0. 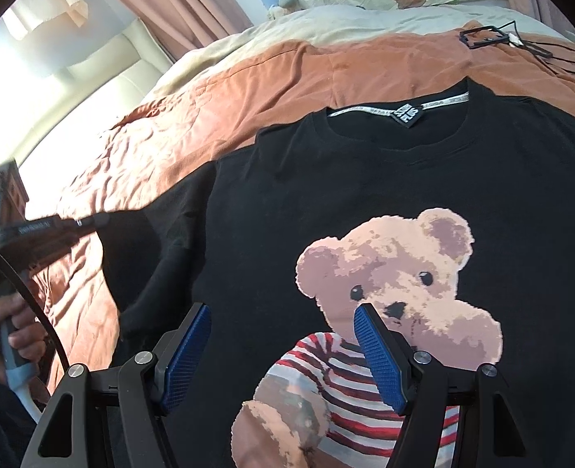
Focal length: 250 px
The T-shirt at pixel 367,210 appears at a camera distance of 21.5 cm.
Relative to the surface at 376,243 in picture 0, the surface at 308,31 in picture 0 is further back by 36.2 cm.
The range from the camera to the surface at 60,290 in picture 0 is 49.1 cm.
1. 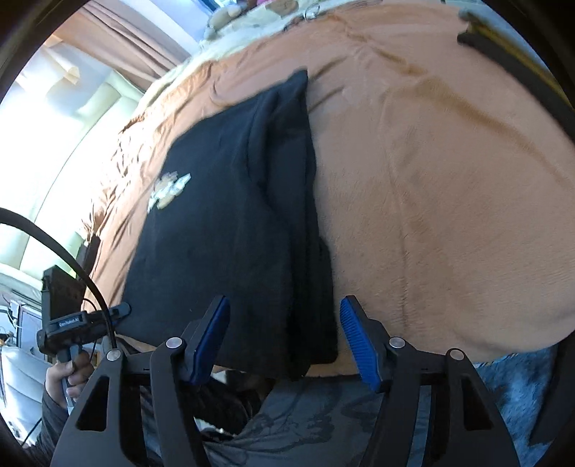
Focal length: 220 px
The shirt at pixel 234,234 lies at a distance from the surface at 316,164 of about 8.6 cm.
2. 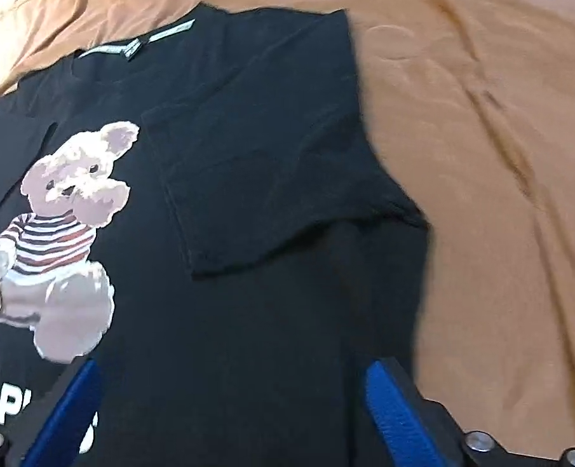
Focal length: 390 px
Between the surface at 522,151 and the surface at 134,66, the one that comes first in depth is the surface at 522,151.
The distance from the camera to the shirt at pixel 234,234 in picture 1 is 16.9 cm.
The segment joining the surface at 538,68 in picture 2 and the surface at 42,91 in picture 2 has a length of 48.7 cm.
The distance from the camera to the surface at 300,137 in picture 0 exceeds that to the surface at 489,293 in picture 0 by 16.8 cm.
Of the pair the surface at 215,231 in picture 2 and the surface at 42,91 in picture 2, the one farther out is the surface at 42,91 in picture 2.
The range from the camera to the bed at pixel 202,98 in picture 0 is 65.4 cm.
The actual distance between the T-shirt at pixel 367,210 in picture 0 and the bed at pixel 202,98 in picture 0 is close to 64.9 cm.
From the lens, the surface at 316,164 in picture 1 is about 17.9 cm away.
